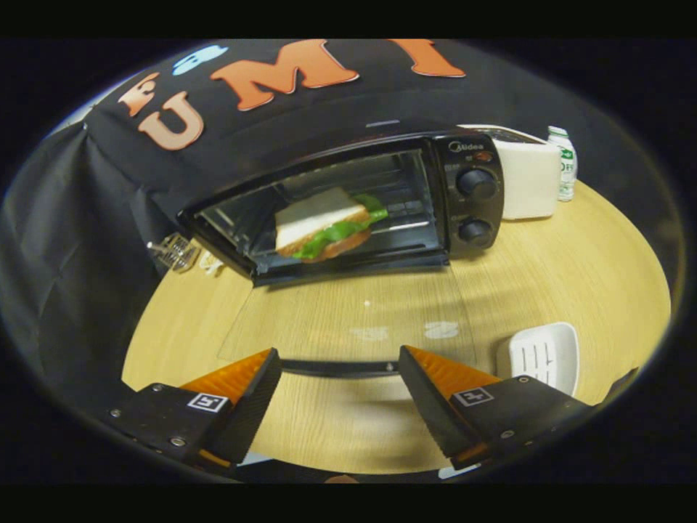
The depth of the surface at column 518, row 156 is 20.4 centimeters.
In the real scene, the surface at column 470, row 303 and the surface at column 318, row 444 are separated by 25.0 centimeters, point to point.
Measured from the camera, the closer of the surface at column 260, row 330 and the surface at column 335, row 243 is the surface at column 335, row 243.
In camera coordinates, the surface at column 437, row 200 has a depth of 20.8 centimeters.
The estimated depth of the surface at column 318, row 444 from the camera is 18.6 centimeters.
The surface at column 470, row 303 is at a depth of 23.6 centimeters.
In this image, the depth of the surface at column 430, row 314 is roughly 24.6 centimeters.
